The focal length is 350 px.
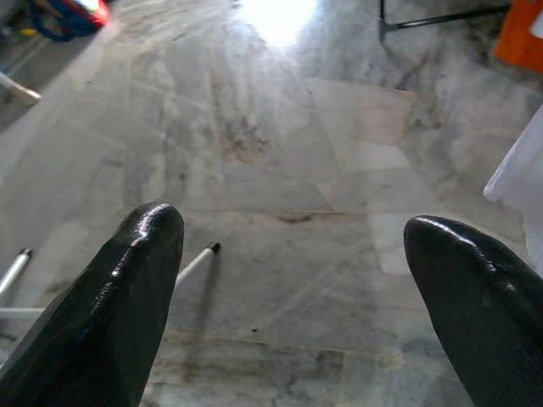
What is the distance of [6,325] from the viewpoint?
2.558 feet

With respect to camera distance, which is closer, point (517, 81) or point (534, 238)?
point (534, 238)

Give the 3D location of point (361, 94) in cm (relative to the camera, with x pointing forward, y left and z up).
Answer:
(96.3, -25.0, 30.9)

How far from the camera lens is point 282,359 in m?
0.662

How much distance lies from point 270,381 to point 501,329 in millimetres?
666

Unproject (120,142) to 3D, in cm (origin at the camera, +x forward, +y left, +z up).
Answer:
(105.2, 47.3, 19.0)

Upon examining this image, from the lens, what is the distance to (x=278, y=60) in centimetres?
110.7

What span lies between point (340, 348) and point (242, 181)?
46.4cm

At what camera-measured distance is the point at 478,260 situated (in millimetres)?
70

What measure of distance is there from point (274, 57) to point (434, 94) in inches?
20.30

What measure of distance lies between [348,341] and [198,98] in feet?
2.738

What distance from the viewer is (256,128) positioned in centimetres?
97.5

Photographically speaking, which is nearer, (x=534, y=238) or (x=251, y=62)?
(x=534, y=238)

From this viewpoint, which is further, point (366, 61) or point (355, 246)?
point (366, 61)

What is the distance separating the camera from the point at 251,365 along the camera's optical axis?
667 millimetres

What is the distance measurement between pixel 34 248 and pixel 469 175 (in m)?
1.120

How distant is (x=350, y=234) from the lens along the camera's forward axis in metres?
0.775

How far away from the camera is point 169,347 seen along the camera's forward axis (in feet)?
2.337

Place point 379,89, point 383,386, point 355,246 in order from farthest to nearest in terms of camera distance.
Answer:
point 379,89
point 355,246
point 383,386

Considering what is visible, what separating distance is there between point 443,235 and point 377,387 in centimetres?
63.9

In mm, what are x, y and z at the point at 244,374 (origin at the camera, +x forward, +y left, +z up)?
(660, 55, -333)

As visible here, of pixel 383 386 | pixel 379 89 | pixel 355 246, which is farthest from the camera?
pixel 379 89

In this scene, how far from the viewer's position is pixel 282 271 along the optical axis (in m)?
0.758
